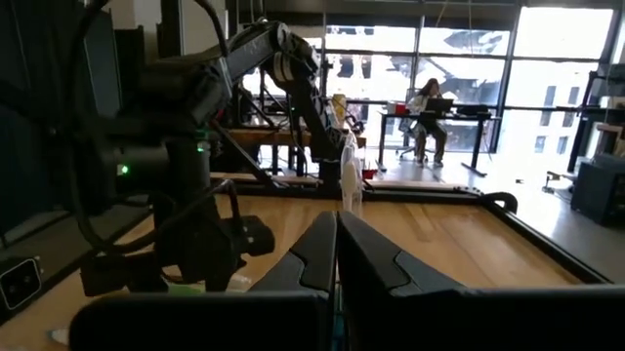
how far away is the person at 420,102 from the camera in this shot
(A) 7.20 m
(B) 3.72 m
B
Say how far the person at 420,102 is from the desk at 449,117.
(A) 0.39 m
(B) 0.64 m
A
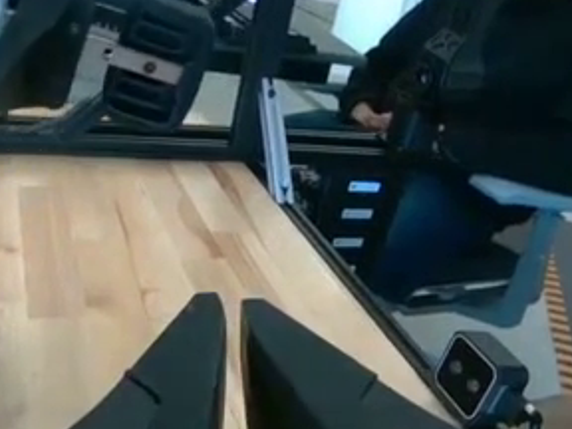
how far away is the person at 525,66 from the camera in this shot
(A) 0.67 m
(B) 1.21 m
B
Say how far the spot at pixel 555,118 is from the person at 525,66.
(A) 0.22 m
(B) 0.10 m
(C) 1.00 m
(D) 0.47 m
B
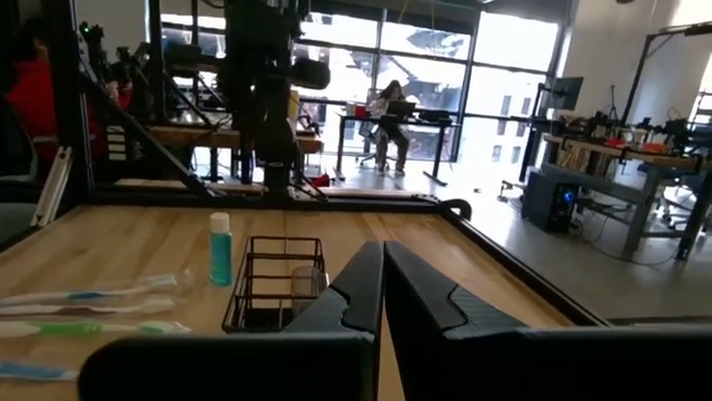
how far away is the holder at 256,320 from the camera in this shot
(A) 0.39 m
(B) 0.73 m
A
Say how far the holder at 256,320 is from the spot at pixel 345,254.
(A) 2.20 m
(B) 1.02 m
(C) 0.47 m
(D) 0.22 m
D
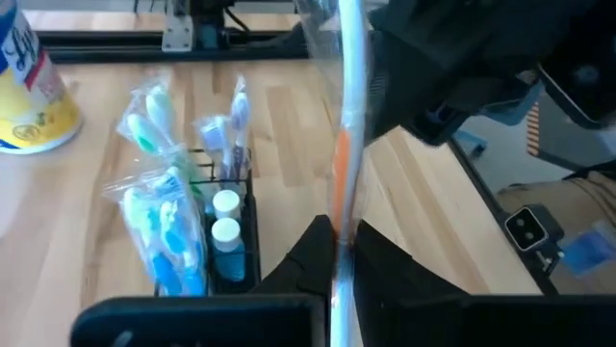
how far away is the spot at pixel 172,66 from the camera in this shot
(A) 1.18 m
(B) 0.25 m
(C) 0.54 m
C
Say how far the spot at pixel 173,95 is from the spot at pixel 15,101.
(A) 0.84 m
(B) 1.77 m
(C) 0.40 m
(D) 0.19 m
D
